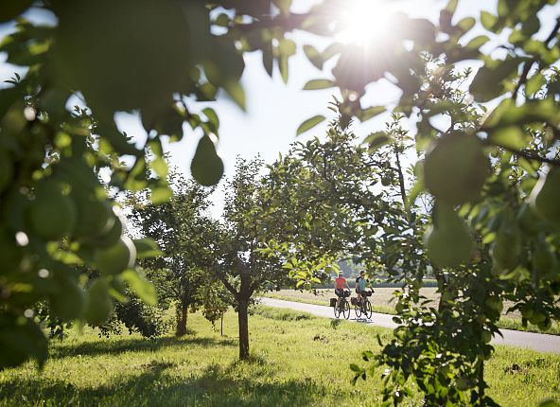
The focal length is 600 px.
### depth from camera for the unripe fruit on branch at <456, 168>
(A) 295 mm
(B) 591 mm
(B) 591 mm

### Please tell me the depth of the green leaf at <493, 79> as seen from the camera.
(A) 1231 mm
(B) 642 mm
(B) 642 mm

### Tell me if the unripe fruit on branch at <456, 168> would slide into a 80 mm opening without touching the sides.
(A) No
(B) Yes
(B) Yes

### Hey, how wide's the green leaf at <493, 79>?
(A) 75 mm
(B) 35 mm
(B) 35 mm

